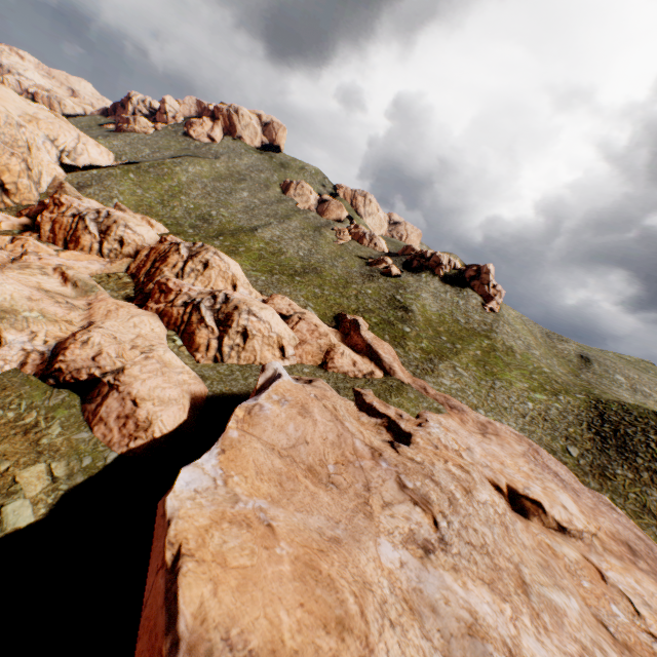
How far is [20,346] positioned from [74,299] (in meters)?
11.6

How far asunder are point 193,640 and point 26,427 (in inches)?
924

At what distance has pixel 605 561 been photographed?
76.4ft

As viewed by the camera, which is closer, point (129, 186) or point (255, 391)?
point (255, 391)

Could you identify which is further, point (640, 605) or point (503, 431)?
point (503, 431)

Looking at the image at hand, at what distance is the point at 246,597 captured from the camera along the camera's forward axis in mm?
10727

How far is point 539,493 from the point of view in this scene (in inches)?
1041

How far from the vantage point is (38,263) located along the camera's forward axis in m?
40.6

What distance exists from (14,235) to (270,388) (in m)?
53.4

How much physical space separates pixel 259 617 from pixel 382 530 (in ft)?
26.8

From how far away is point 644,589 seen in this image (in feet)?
70.8

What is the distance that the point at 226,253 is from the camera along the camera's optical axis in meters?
65.9

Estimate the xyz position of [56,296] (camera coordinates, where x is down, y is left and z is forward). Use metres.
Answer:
(-3.54, 29.76, 36.00)

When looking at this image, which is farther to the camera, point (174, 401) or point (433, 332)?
point (433, 332)

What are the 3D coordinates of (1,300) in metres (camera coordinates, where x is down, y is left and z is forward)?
(-2.50, 28.93, 29.06)

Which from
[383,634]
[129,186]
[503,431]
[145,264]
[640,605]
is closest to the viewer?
[383,634]

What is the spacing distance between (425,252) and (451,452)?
61.2 m

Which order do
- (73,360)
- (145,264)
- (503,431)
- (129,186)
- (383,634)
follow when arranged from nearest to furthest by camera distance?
(383,634)
(73,360)
(503,431)
(145,264)
(129,186)

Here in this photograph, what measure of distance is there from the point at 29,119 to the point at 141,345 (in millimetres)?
69561

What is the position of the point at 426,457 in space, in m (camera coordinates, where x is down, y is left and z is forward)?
(9.05, -6.89, 23.08)

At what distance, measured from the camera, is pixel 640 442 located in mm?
37562

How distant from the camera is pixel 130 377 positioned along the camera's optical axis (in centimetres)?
2738

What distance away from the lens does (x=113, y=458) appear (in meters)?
23.4
